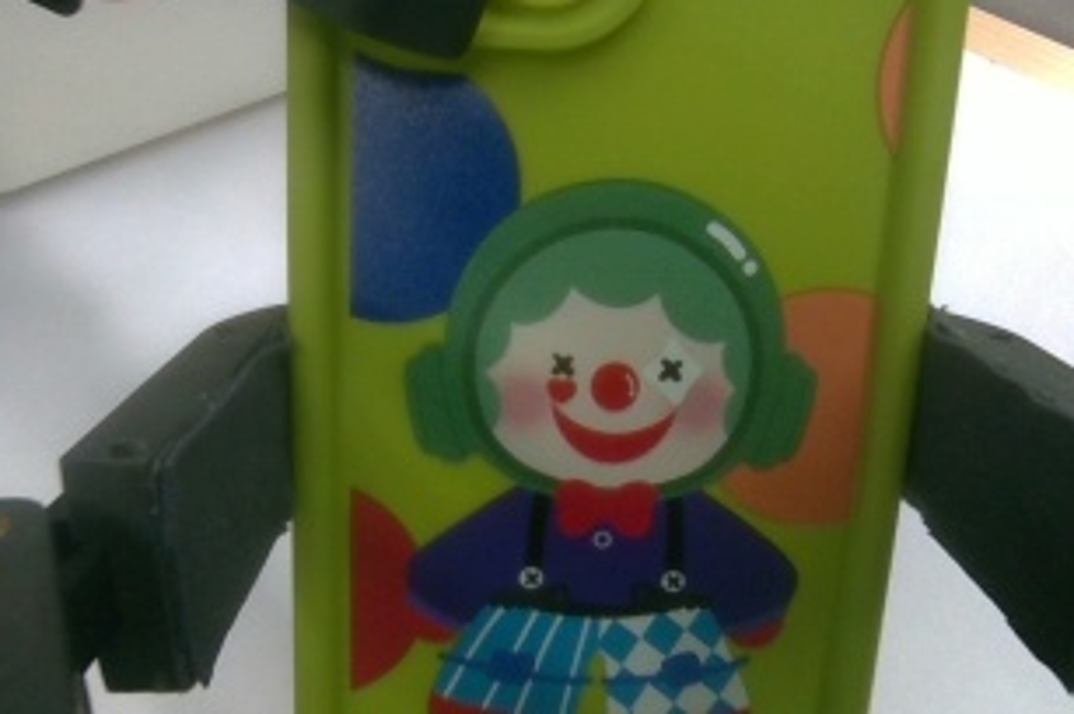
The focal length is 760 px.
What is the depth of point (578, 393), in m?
0.081
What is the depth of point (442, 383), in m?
0.081
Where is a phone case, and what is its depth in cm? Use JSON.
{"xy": [617, 204], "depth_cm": 8.0}
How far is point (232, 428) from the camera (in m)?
0.068
